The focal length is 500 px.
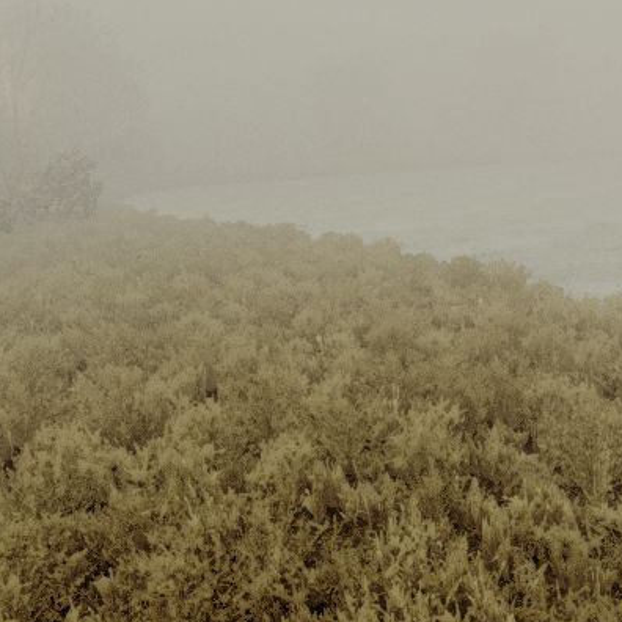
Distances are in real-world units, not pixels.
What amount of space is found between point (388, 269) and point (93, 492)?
6709 millimetres

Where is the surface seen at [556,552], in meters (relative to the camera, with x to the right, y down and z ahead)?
(1.54, 1.48, 3.27)

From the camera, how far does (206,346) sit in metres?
6.35

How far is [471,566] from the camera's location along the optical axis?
3263 millimetres

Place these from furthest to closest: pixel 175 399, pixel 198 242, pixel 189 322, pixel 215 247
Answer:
pixel 198 242
pixel 215 247
pixel 189 322
pixel 175 399

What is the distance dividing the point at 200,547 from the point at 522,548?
2.14 m

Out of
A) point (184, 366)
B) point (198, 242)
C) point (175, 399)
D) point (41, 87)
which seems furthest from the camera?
point (41, 87)

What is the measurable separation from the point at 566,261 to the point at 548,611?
31.9 ft

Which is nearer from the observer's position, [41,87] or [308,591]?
[308,591]

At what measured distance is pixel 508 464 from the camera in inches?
160

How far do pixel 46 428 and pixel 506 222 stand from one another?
51.9 ft

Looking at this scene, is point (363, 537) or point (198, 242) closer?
point (363, 537)

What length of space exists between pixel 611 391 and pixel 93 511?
16.7 feet

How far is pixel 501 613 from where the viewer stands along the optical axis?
2897 mm

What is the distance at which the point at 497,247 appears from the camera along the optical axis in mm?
13384

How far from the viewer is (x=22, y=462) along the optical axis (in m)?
4.81

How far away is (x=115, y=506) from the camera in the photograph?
395 cm

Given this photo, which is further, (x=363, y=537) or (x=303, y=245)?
(x=303, y=245)

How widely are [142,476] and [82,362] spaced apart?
4259mm
